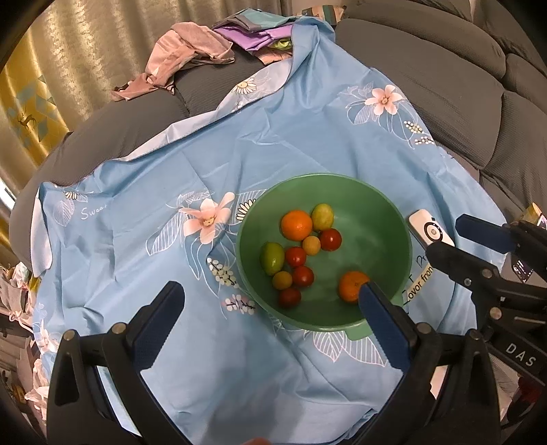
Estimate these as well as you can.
Looking at the spot at x=350, y=286 and the spot at x=225, y=127, the camera sits closer to the spot at x=350, y=286.
The depth of the spot at x=418, y=278 is 24.9 cm.
The z-distance from the camera to the spot at x=249, y=154 is 42.7 cm.
Looking through the camera, the spot at x=209, y=151 is about 45.8 cm away.
The z-distance from the camera to the spot at x=218, y=299 is 27.5 cm.
The spot at x=225, y=127 lies at a distance from the spot at x=418, y=278 of about 54.3 cm.
By my estimate, the spot at x=380, y=84 is 44.7 cm from the camera.
A straight line from the spot at x=350, y=286 to the spot at x=209, y=151 would be 41.4 cm long.
